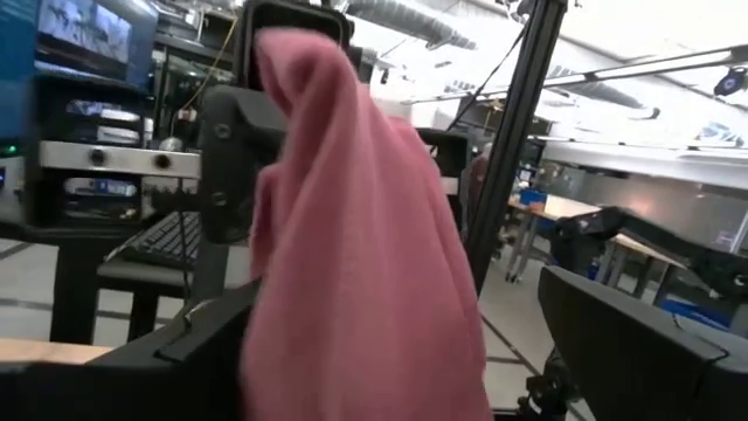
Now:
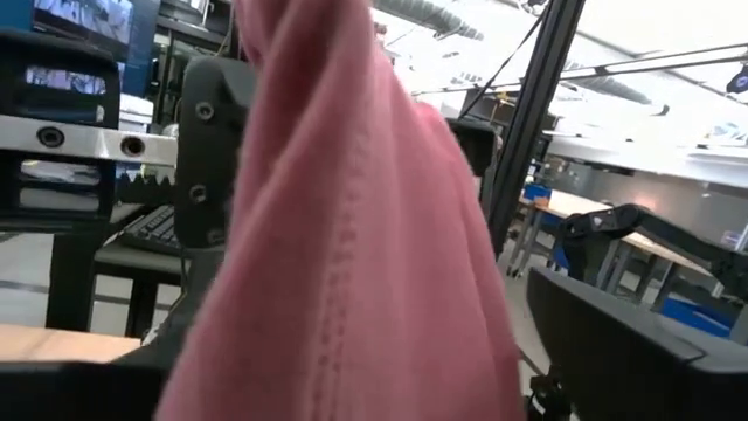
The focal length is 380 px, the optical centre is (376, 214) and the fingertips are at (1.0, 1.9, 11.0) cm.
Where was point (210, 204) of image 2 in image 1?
[228, 207]
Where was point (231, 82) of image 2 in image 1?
[244, 107]
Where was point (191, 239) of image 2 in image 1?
[214, 236]
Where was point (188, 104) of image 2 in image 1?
[208, 125]
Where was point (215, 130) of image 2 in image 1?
[231, 145]
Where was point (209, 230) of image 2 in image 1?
[227, 229]
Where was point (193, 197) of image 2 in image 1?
[215, 201]
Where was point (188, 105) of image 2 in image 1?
[208, 126]
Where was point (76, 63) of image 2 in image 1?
[109, 96]
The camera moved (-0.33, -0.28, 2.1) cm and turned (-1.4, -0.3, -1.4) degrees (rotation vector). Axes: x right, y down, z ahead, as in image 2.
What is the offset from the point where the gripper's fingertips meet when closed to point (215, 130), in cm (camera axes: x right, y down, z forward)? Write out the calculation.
In image 1: (231, 145)
Lens distortion: small, but there's too little parallax to triangulate reliably
Estimated depth ≈ 12.1 cm
Right of the camera = (x - centre x) * depth / focal length = (215 - 376) * 12.1 / 380 = -5.1 cm
Down from the camera = (y - centre y) * depth / focal length = (130 - 214) * 12.1 / 380 = -2.7 cm
From the fingertips = (right, down, depth) - fingertips = (-5.1, -2.7, 12.1) - (1.0, 1.9, 11.0) = (-6.1, -4.6, 1.1) cm
Between the fingers? no
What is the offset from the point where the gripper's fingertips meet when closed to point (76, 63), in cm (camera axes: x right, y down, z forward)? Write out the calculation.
In image 1: (109, 96)
Lens distortion: small
Without the rotation = (109, 96) rotated by (1.4, 0.3, 1.4) degrees = (113, 80)
Parallax in x = 113 - 76 = 37 px
Pixels from centre = 113 - 376 = -263 px
Depth = (focal length * move right - pixels from centre * move ahead) / parallax = (380 * (-0.33) - (-263) * 2.1) / 37 = (-125.4 - (-552.3)) / 37 = 426.9 / 37 = 11.5 cm
Right of the camera = (x - centre x) * depth / focal length = (76 - 376) * 11.5 / 380 = -9.1 cm
Down from the camera = (y - centre y) * depth / focal length = (63 - 214) * 11.5 / 380 = -4.6 cm
From the fingertips = (right, down, depth) - fingertips = (-9.1, -4.6, 11.5) - (1.0, 1.9, 11.0) = (-10.1, -6.5, 0.5) cm
Between the fingers? no
